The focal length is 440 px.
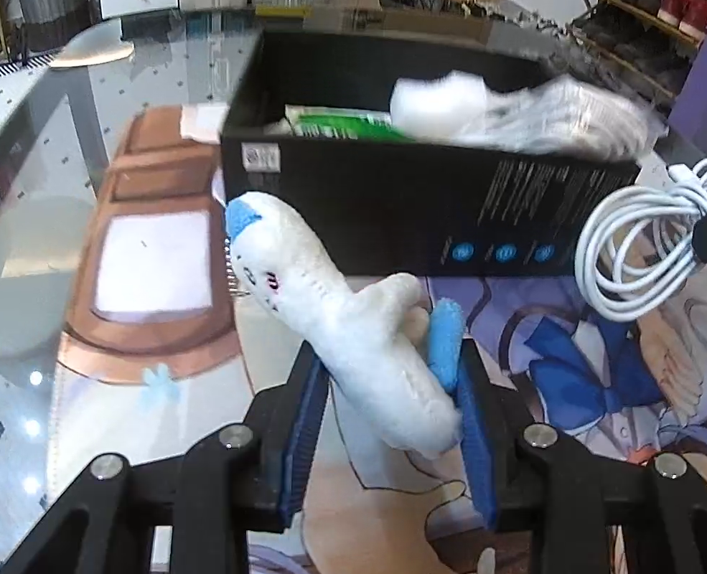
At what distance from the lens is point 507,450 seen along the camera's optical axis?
0.249 ft

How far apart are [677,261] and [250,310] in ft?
0.552

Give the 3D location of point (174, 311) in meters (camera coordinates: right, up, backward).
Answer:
(-0.077, -0.012, -0.179)

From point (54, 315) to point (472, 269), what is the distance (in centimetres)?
19.7

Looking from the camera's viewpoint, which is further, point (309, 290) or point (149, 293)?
point (149, 293)

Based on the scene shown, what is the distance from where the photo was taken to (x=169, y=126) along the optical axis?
267mm

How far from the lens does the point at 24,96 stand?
29.8 cm

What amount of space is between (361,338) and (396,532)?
0.079m

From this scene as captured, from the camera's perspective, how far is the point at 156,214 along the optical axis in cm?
21.3

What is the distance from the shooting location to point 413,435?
98 millimetres

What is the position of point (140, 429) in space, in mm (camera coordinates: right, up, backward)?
(-79, -54, -144)

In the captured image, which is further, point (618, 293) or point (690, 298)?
point (690, 298)

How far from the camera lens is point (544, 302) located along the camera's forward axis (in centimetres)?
20.3

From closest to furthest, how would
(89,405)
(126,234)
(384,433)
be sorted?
(384,433) → (89,405) → (126,234)

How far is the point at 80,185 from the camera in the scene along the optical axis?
0.741 feet

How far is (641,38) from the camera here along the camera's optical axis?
121.6 centimetres

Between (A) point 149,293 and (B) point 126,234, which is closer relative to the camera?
(A) point 149,293

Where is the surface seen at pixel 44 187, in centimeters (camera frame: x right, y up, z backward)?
(-19.7, 5.5, -22.3)

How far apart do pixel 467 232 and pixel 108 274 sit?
6.52 inches

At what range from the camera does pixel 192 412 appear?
0.499 ft

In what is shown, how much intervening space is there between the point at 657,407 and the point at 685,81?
1422 mm

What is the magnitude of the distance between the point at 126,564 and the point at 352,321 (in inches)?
2.85

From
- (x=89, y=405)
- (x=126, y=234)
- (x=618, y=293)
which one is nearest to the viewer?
(x=618, y=293)
